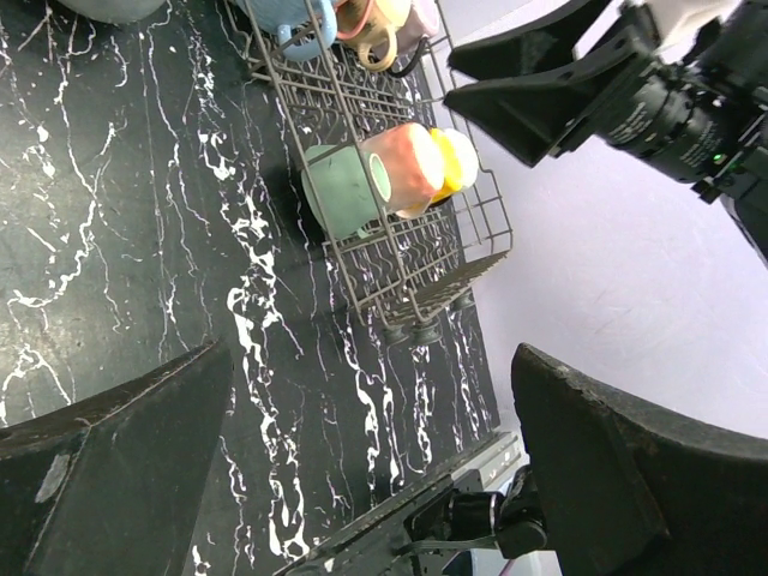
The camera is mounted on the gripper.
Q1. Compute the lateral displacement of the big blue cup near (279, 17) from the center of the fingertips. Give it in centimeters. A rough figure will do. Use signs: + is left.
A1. 9

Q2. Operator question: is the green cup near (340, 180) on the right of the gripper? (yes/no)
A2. no

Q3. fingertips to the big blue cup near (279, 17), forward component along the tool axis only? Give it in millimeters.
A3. 408

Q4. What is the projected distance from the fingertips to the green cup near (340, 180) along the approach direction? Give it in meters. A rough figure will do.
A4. 0.27

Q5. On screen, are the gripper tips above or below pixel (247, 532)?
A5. above

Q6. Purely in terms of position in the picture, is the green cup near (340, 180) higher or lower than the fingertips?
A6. higher

